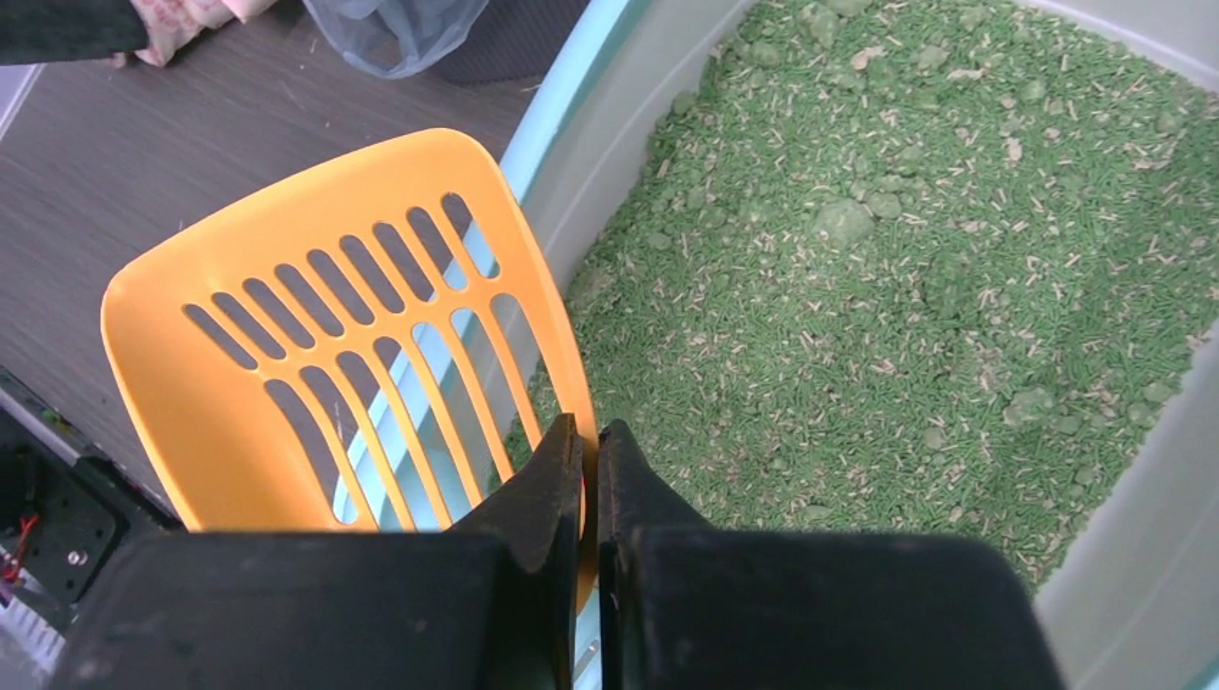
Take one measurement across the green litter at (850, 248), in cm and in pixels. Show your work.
True size ≈ 28.3 cm
Endpoints: (651, 142), (1158, 412)
Size in the image = √((1158 - 651)² + (412 - 142)²) = 574 px
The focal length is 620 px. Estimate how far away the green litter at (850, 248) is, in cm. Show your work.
Depth = focal length · true size / size in the image = 620 · 28.3 / 574 = 30.6 cm
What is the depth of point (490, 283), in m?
0.14
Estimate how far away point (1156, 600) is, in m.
0.24
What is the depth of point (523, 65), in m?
0.39
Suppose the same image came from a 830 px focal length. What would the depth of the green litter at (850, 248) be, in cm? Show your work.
Depth = focal length · true size / size in the image = 830 · 28.3 / 574 = 40.9 cm
